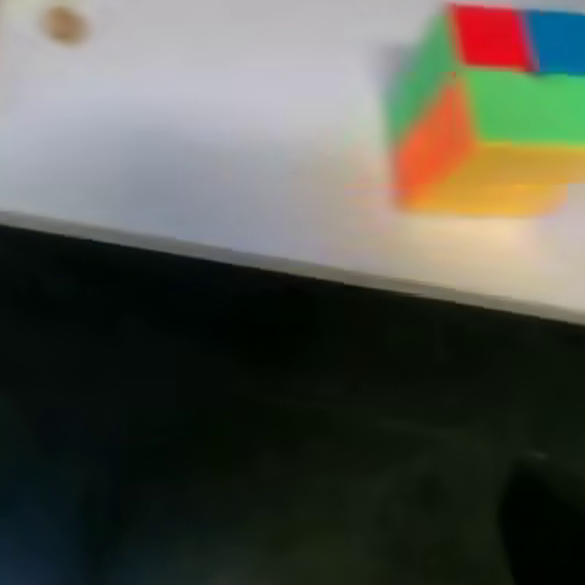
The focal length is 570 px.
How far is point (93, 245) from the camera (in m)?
0.27
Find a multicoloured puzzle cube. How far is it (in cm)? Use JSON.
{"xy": [505, 128], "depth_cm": 15.4}
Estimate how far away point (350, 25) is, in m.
0.22
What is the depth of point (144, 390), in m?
0.26
